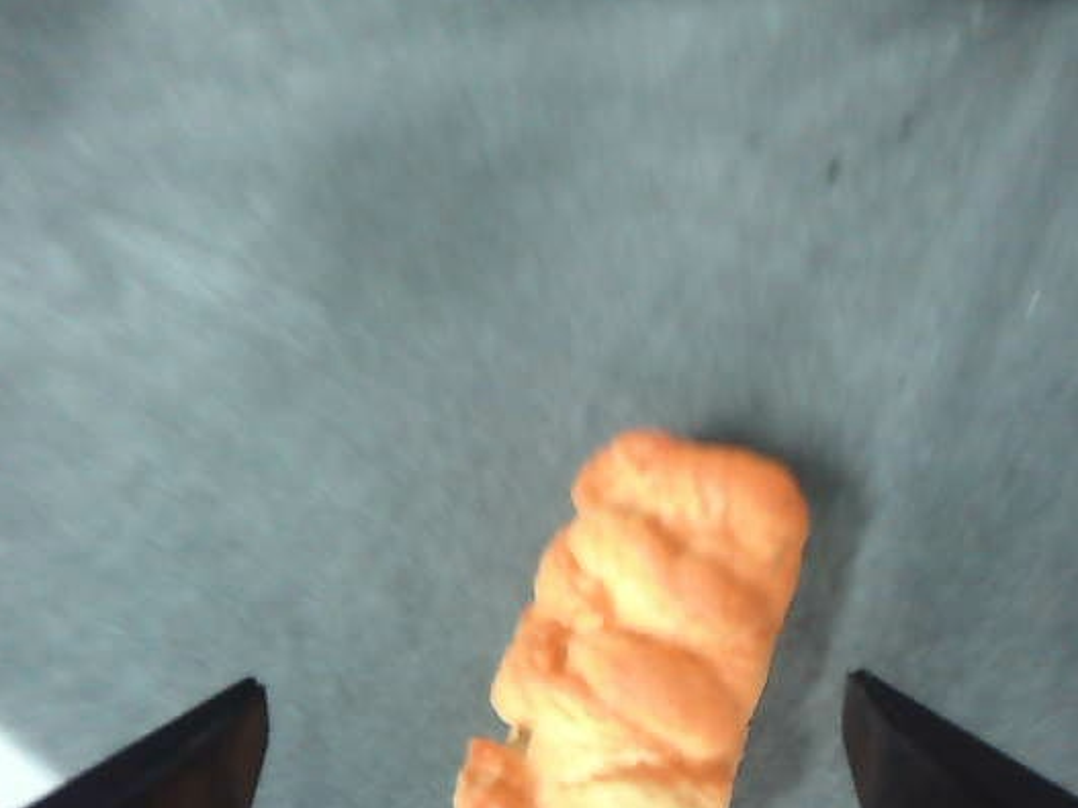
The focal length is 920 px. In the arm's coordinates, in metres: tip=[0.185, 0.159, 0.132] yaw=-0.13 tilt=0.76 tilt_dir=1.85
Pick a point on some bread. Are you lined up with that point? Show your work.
Bread: at (635, 665)
Spot straight below the gripper: (682, 736)
Offset right in the picture ≈ -0.009 m
Offset up in the picture ≈ 0.014 m
Picture right, in the arm's axes = (cos(yaw), sin(yaw)) = (cos(-0.13), sin(-0.13)) = (0.992, -0.130)
Picture up, in the arm's axes = (-sin(yaw), cos(yaw)) = (0.130, 0.992)
Move = offset right × picture right + offset up × picture up = -0.009 × (0.992, -0.130) + 0.014 × (0.130, 0.992) = (-0.007, 0.015) m
Target = tip + move = (0.185, 0.159) + (-0.007, 0.015) = (0.178, 0.174) m
Distance to move = √((-0.007)² + 0.015²) = 0.017 m
Lined up (within 0.02 m)? 0.017 < 0.02, so yes
